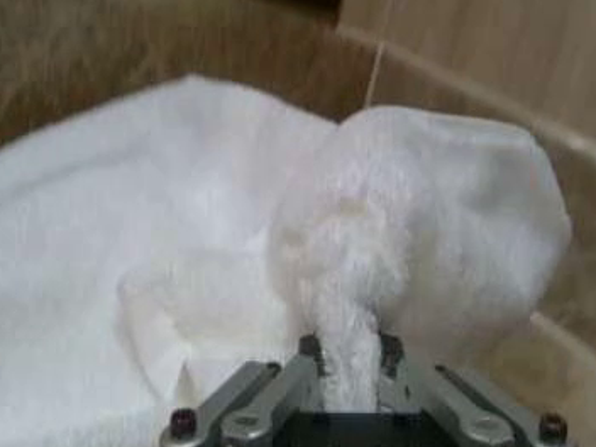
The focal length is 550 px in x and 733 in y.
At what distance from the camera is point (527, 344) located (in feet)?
1.396

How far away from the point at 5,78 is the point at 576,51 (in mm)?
410

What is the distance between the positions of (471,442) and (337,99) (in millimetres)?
411

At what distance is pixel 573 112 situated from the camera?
425mm

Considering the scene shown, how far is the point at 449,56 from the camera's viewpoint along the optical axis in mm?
495

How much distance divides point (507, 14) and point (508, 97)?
56mm

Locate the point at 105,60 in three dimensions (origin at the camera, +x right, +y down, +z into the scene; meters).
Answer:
(-0.126, -0.081, 0.360)

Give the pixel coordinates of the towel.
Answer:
(356,241)

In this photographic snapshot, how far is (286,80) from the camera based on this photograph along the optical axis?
0.464m

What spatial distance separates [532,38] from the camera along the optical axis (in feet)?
1.469

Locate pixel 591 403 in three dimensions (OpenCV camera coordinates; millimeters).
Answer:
(210, 96, 390)

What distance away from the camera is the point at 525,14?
45.1 centimetres

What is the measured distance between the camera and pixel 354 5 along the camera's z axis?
0.506m

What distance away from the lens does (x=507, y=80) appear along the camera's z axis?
46.0cm

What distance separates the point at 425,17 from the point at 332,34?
0.321ft
